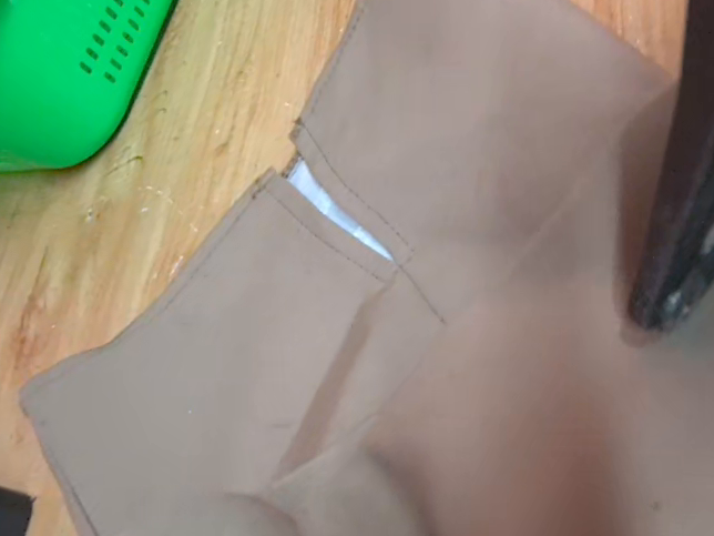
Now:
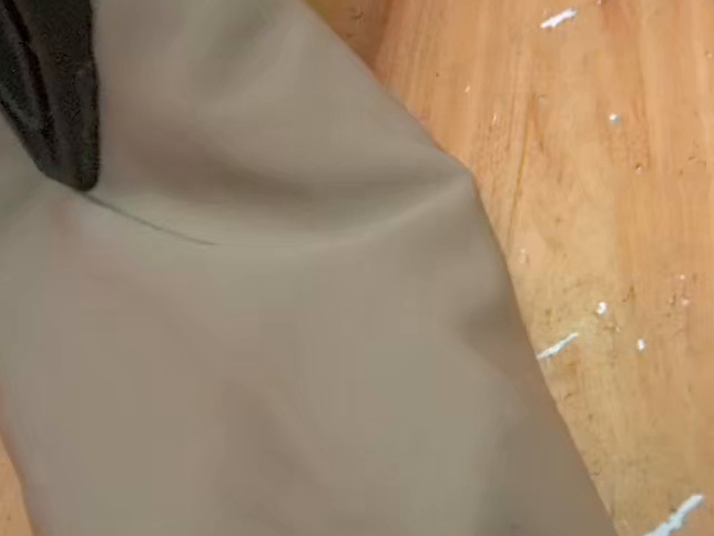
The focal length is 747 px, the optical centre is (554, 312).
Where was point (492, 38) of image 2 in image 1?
out of view
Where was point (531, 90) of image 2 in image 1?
out of view
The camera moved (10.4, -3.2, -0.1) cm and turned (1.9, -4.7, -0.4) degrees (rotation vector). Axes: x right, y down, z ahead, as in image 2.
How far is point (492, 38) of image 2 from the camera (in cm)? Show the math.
Same point in image 1: out of view, so can't triangulate
Depth by eye ≈ 24.1 cm
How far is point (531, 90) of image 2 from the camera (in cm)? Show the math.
Same point in image 1: out of view, so can't triangulate
Depth by eye ≈ 22.2 cm
